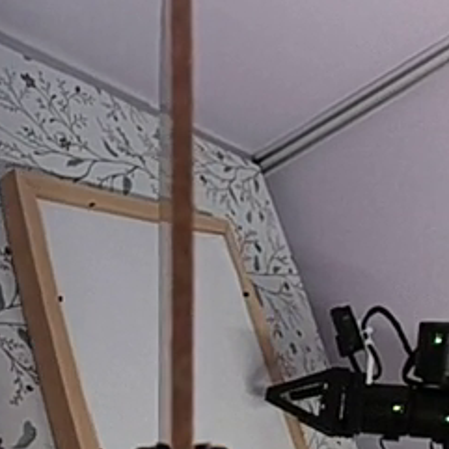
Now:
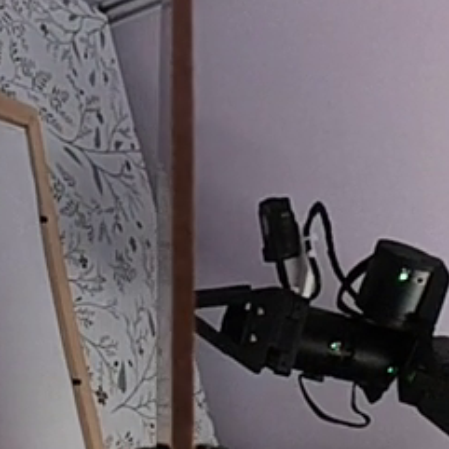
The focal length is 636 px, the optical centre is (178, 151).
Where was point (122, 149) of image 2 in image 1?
[280, 273]
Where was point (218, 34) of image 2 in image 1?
[355, 168]
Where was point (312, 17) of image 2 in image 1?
[430, 139]
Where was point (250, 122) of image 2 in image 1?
[390, 238]
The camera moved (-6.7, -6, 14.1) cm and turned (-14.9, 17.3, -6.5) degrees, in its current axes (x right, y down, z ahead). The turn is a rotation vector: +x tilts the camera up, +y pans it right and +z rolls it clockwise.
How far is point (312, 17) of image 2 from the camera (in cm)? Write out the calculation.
In image 1: (430, 139)
Lens distortion: too large to triangulate
Depth ≈ 83.0 cm
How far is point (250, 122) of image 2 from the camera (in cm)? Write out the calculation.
In image 1: (390, 238)
Lens distortion: too large to triangulate
Depth ≈ 84.2 cm
